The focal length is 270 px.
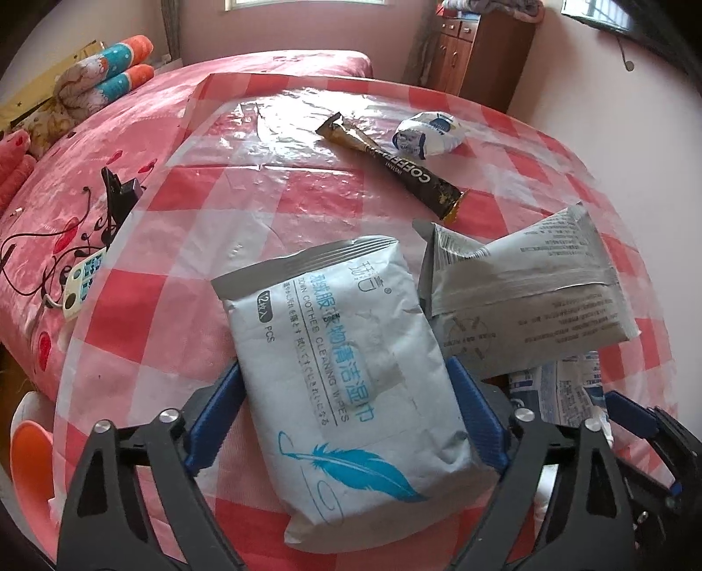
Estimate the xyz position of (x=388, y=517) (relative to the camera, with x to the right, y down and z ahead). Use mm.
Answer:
(15, 85, 71)

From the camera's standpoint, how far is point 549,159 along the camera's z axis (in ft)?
0.89

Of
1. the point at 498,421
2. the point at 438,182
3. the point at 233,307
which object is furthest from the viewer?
the point at 438,182

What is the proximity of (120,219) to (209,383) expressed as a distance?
23.8cm

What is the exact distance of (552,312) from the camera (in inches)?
3.96

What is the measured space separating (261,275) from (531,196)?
25.2 centimetres

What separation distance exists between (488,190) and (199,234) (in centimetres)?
23.1

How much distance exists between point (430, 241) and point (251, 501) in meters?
0.15

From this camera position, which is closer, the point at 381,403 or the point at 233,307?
the point at 381,403

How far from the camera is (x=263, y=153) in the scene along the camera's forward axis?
0.20 m

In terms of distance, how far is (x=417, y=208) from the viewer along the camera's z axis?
0.587ft

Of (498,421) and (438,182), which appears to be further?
(438,182)

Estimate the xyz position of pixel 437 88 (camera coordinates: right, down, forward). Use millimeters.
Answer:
(631, -1388, 1432)

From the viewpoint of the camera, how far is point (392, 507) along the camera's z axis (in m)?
0.07

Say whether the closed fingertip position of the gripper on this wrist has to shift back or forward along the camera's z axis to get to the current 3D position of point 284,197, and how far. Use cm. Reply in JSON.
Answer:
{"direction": "forward", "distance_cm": 4.4}

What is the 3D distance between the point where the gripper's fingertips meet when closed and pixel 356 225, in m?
0.08

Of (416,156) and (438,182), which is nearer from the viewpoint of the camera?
(438,182)

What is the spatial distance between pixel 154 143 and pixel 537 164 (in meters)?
0.71

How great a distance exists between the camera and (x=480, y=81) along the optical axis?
97.2cm

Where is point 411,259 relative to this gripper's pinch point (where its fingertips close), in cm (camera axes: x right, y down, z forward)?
(3.8, -5.1, 2.5)

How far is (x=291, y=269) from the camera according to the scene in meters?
0.12

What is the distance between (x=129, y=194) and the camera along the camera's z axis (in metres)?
0.20

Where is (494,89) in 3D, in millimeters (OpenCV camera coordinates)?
(792, -1059, 989)

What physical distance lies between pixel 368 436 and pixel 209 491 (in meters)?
0.08

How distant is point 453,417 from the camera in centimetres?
8.4

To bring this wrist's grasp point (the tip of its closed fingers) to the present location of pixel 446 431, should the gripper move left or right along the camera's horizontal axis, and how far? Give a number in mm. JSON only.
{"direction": "right", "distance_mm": 36}

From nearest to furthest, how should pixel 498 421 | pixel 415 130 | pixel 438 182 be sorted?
pixel 498 421 → pixel 438 182 → pixel 415 130
